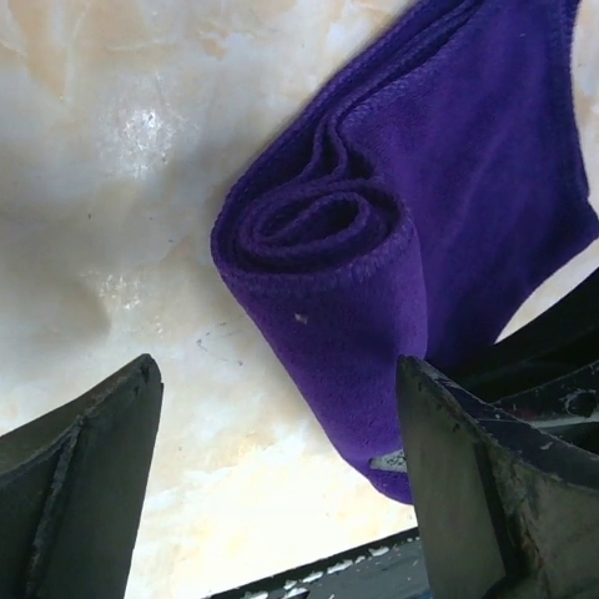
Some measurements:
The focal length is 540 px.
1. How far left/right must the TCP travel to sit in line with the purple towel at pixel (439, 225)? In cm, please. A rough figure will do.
Looks like 7 centimeters right.
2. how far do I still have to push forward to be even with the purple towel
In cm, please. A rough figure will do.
8 centimeters ahead.
